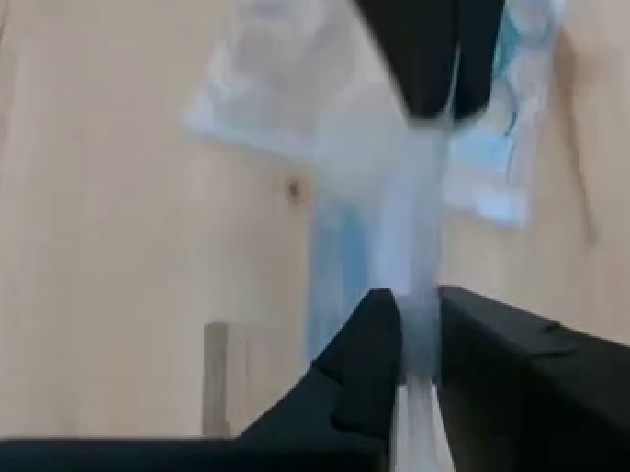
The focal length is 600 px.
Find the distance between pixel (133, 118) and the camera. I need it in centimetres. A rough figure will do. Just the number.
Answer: 27
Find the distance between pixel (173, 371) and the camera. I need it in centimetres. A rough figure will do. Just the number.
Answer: 24
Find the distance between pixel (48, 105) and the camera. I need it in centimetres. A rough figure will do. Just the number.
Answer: 27
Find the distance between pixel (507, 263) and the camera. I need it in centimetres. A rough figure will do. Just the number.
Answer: 27
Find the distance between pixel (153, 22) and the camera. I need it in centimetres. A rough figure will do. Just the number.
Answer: 29
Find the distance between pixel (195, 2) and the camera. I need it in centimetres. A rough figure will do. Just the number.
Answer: 29
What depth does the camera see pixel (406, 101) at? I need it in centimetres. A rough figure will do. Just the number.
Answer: 10
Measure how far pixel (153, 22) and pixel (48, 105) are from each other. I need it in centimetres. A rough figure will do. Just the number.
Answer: 6
